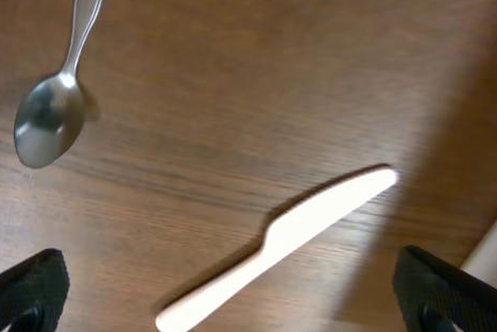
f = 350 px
Give me the side offset to the spoon near x=52, y=111, measured from the fingertips.
A: right 7.7 centimeters
B: left 7.7 centimeters
=> B
Give the along-axis distance from the fingertip plane to the spoon near x=52, y=111.
A: 6.8 centimeters
B: 3.2 centimeters
=> A
What vertical offset, in the gripper frame, lies between the spoon near x=52, y=111 and the gripper's approach axis?
=> Up 2.0 centimeters
